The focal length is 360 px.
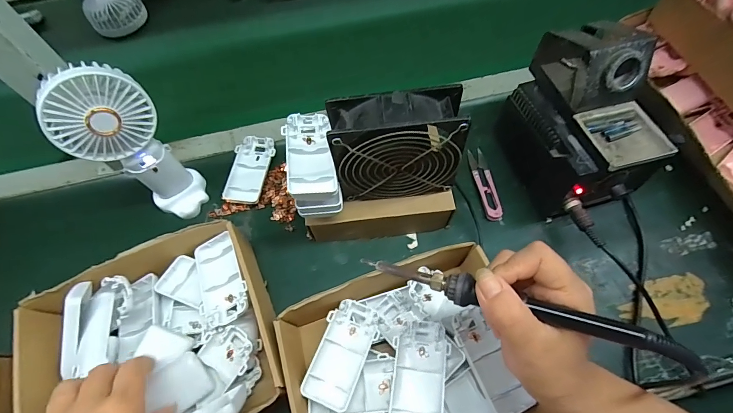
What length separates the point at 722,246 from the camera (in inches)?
16.20

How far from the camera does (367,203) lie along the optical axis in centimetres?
39.6

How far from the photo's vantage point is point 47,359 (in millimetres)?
328

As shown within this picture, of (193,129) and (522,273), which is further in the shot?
(193,129)

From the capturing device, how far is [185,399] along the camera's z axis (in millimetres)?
319

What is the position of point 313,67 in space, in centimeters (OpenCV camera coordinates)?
(-9.3, -24.4, 62.6)

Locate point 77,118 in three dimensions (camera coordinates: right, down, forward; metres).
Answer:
(-0.259, -0.079, 0.320)

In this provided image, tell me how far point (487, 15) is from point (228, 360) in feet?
2.13

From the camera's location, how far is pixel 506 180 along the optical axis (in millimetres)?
459

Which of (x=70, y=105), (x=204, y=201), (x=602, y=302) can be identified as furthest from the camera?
(x=204, y=201)

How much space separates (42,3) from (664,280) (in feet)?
3.56

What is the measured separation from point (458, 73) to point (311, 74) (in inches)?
10.00

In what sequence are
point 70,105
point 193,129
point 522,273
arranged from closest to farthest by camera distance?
point 522,273 < point 70,105 < point 193,129

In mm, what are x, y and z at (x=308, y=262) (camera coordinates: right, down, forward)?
(-69, 66, 423)

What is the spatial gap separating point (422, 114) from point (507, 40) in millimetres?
405

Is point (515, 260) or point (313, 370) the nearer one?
point (515, 260)

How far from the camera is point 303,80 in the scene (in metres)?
0.62

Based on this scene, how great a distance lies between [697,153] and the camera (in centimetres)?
42.7

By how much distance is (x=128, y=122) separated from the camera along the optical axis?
0.35 meters

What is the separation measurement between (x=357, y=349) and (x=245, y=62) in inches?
20.45

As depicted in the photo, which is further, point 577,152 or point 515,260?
point 577,152

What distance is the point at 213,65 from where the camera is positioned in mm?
606

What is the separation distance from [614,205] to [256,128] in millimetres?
476
